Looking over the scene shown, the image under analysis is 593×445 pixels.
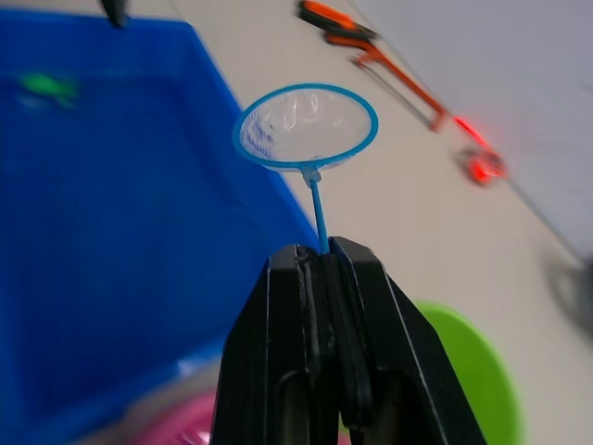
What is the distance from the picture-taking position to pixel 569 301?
1.538 ft

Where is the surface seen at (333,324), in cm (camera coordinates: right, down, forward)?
(0.6, 1.8, 6.4)

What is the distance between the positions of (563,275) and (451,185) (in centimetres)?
19.8

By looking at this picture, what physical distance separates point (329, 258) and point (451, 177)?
0.493 meters

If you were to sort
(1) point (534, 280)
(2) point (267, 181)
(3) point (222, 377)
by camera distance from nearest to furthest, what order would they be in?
(3) point (222, 377) → (2) point (267, 181) → (1) point (534, 280)

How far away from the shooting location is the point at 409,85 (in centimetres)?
59.1

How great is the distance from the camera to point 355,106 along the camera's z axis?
0.194 meters

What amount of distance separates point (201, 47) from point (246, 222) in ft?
0.553

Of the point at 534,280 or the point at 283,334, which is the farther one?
the point at 534,280

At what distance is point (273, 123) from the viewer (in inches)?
7.74

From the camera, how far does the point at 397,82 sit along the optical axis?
0.592 meters

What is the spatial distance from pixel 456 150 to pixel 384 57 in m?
0.193

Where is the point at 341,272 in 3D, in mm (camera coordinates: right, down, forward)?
(9, 11, 75)

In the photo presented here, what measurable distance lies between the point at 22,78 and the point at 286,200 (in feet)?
0.765

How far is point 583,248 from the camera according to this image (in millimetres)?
534

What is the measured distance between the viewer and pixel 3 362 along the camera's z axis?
18.5cm

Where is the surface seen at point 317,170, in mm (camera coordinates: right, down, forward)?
(9, -23, 168)

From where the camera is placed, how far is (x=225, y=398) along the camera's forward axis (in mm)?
56

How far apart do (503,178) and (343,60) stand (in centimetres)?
31.2

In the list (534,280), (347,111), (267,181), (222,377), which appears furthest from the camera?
(534,280)

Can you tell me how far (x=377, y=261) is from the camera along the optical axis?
74 millimetres

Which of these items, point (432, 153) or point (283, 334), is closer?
point (283, 334)

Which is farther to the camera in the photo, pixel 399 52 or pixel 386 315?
pixel 399 52
